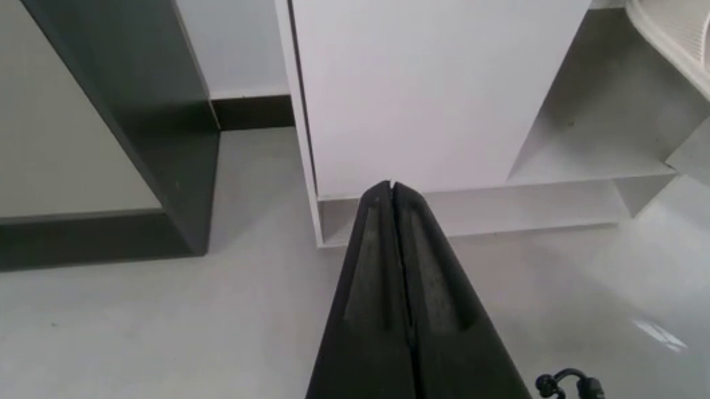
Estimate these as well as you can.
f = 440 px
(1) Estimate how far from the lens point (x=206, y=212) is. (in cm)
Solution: 64.1
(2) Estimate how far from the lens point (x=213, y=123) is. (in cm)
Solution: 71.9
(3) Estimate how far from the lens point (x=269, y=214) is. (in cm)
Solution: 66.3
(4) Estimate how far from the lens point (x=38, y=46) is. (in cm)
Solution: 32.6
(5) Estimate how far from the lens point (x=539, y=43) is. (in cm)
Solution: 35.9
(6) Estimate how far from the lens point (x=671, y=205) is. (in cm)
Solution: 66.4
